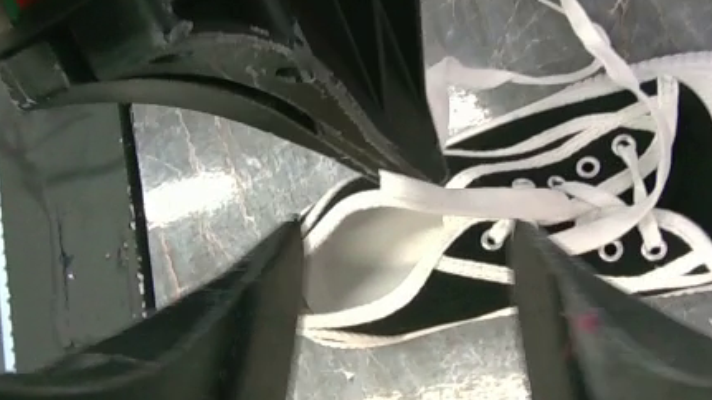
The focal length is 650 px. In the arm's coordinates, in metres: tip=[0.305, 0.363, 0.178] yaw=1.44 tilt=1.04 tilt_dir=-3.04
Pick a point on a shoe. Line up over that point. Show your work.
Shoe: pixel (671, 172)
Where the gripper would land: (538, 238)
Gap right in the image ≈ 0.058 m
Gap up in the image ≈ 0.024 m
Image right, in the arm's axes = (cos(yaw), sin(yaw)) = (cos(1.44), sin(1.44)) = (0.130, 0.991)
Image up, in the arm's axes = (-sin(yaw), cos(yaw)) = (-0.991, 0.130)
Move = gap right · image right + gap up · image up = 0.058 · (0.130, 0.991) + 0.024 · (-0.991, 0.130) = (-0.016, 0.061) m
Target = tip + move = (0.305, 0.363) + (-0.016, 0.061) = (0.289, 0.424) m
Distance to move = √((-0.016)² + 0.061²) = 0.063 m
Lined up before moving (within 0.02 m)? 0.063 ≥ 0.02, so no
